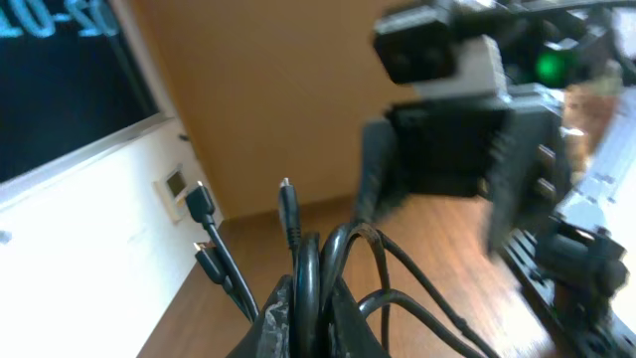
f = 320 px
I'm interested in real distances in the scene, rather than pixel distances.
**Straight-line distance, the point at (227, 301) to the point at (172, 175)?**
About 369 millimetres apart.

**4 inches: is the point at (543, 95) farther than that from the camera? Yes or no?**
yes

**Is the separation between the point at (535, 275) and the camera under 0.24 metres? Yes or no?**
no

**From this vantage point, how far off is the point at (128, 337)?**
About 630 millimetres from the camera.

